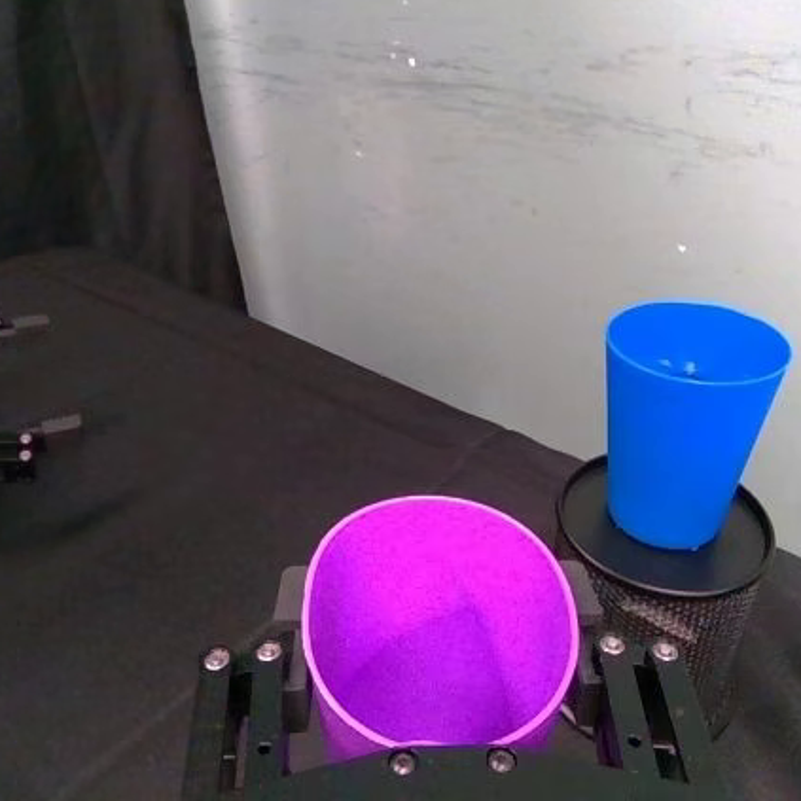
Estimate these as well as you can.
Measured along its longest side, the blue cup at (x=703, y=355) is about nine centimetres.
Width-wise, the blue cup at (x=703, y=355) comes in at five centimetres.
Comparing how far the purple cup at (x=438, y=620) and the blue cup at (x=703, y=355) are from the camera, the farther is the blue cup.
